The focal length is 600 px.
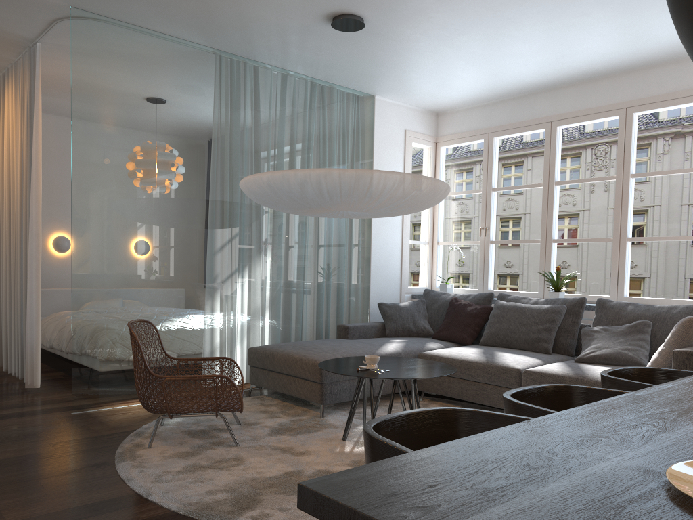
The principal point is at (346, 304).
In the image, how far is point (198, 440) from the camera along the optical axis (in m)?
3.61

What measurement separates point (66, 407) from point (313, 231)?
8.29 ft

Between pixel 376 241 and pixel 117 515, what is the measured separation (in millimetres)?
4073

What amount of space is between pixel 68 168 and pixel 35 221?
9.08 ft

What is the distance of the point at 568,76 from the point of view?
522 cm

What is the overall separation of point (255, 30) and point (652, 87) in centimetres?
321

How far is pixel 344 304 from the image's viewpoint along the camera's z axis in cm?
584

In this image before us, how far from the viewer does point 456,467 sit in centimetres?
116

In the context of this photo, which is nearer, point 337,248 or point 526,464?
point 526,464

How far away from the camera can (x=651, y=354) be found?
4203mm

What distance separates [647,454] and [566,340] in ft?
11.9

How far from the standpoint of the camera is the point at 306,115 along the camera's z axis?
5.40 metres

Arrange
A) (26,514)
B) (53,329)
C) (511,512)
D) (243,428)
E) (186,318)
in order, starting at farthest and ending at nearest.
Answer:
(53,329), (186,318), (243,428), (26,514), (511,512)

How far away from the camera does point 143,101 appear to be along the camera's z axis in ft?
14.5

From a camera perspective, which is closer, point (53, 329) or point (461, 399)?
point (461, 399)

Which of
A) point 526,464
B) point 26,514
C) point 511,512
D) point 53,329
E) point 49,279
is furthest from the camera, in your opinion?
point 49,279

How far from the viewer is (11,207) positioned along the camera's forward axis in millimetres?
5212

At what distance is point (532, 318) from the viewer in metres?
4.84

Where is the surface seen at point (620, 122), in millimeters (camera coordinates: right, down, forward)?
(2325, -1552, 5083)

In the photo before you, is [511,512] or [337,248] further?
[337,248]

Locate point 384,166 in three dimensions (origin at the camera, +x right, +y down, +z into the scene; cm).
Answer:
(38, -141, 608)

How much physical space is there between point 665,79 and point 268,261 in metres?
3.57

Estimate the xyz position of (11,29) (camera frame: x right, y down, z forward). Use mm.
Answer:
(-2501, -2059, 4473)
